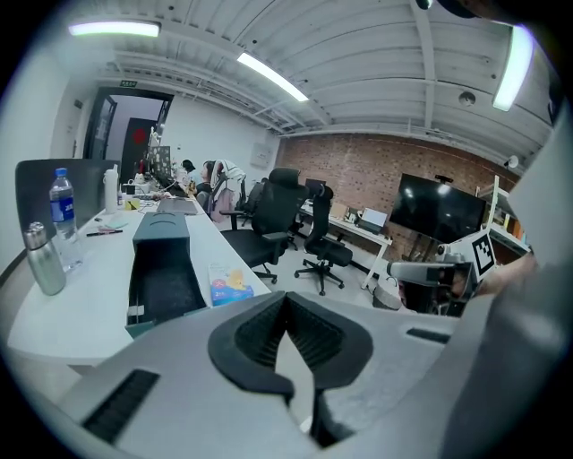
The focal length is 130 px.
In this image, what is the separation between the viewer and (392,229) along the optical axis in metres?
1.87

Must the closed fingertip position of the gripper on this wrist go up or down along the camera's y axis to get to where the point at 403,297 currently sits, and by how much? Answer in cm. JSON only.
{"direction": "down", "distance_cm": 6.6}

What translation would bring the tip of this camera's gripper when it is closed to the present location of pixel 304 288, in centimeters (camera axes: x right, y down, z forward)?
(22.1, 64.9, 134.7)

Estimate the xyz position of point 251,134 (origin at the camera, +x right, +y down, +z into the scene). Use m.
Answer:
(-0.955, -2.610, 3.350)

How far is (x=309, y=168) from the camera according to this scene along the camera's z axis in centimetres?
319.9

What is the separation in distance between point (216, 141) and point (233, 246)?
3248 millimetres

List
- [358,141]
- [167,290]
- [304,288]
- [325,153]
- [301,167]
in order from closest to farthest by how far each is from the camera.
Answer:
1. [167,290]
2. [304,288]
3. [358,141]
4. [325,153]
5. [301,167]

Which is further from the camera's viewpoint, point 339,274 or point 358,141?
point 358,141

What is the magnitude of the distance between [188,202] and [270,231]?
717 millimetres

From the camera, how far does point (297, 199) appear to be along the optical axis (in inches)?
44.14

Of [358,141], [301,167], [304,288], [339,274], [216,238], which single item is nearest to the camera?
[216,238]

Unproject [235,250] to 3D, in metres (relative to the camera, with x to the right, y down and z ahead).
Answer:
(-0.340, 0.166, 0.902)

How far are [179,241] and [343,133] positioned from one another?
3463 millimetres

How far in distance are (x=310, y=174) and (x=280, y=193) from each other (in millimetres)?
2279

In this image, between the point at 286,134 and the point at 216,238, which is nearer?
the point at 216,238

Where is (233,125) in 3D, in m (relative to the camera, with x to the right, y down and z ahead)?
(-1.349, -2.665, 2.923)

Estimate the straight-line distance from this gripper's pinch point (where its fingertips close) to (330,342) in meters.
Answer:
0.06

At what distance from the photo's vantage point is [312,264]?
71.86 inches

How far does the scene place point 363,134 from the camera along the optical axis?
223.1 cm

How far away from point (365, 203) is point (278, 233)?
2083 mm

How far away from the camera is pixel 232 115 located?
2789 millimetres

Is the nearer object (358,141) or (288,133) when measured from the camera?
(358,141)

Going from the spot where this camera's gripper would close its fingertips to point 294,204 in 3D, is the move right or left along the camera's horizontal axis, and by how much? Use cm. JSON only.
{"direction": "right", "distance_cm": 7.0}

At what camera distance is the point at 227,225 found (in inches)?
104.30

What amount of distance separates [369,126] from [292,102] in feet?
5.52

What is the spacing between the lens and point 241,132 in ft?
10.30

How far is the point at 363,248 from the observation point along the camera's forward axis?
2.20 m
